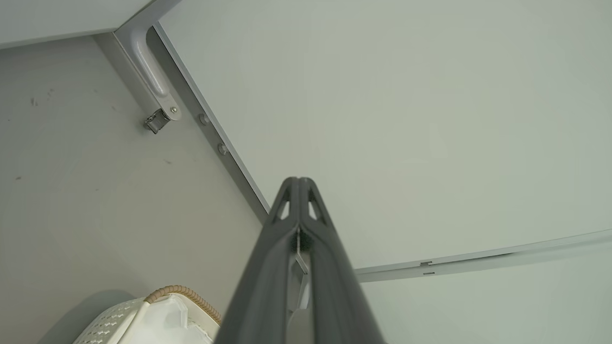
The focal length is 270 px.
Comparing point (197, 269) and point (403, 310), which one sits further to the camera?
point (403, 310)

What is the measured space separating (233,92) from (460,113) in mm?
491

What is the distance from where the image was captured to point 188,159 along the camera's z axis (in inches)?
25.29

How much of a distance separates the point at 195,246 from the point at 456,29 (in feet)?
2.23

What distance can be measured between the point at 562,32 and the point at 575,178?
327 millimetres

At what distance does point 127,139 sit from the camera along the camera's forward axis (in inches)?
19.78

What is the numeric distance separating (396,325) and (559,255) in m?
0.56

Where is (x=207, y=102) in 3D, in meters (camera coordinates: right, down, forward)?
(-0.241, -0.170, 0.638)

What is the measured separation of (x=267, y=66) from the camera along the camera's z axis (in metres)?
0.57

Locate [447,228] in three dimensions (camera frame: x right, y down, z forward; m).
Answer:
(0.382, 0.153, 0.741)

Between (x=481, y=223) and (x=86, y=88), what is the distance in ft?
3.07

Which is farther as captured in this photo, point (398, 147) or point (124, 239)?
point (398, 147)

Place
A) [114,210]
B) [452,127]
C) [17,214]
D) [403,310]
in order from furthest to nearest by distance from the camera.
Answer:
[403,310]
[452,127]
[114,210]
[17,214]

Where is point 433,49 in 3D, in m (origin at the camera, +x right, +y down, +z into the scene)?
(0.238, -0.229, 0.508)

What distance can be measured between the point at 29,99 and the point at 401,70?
0.64 m

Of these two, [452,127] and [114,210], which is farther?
[452,127]

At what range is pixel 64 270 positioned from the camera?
0.36 metres

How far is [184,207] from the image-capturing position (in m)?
0.59

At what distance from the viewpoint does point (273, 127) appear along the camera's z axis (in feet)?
2.13

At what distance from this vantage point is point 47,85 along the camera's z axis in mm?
389

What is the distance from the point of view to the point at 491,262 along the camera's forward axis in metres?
0.79

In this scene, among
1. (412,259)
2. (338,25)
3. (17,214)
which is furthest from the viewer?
(412,259)

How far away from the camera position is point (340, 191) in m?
0.72
